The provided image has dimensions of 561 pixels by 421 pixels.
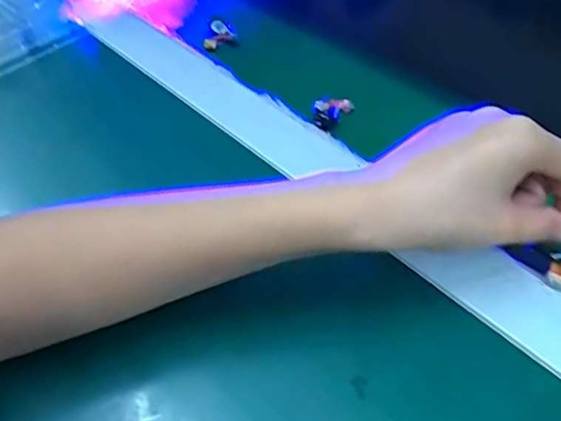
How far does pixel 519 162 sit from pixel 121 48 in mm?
383

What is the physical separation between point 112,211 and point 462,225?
0.485 ft

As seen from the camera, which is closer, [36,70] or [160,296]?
[160,296]

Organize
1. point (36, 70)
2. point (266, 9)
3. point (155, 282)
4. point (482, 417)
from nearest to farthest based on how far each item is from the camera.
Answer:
point (482, 417) < point (155, 282) < point (36, 70) < point (266, 9)

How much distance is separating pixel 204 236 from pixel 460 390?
0.12 meters

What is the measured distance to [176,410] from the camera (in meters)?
0.24

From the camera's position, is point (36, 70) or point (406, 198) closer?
point (406, 198)

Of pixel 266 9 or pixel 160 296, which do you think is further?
pixel 266 9

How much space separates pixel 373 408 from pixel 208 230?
10.2 cm

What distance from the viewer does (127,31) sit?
0.52m

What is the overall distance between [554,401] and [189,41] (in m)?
0.46

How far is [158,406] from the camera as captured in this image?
0.24 meters

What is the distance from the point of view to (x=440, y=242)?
9.66 inches

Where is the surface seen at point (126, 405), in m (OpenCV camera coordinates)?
(-0.066, 0.083, 0.244)

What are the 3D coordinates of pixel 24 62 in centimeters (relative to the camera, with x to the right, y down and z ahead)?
(-19.5, -11.2, 43.2)

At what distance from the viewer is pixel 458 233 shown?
0.24 m

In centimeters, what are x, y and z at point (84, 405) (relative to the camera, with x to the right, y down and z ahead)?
(-8.6, 8.5, 24.9)

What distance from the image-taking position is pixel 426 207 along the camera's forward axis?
9.30 inches

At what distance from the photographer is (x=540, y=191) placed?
0.28 metres

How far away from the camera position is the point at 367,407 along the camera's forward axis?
0.24 meters

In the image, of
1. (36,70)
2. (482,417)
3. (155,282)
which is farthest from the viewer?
(36,70)

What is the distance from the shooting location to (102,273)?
23.9 centimetres

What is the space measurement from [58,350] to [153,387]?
0.05m
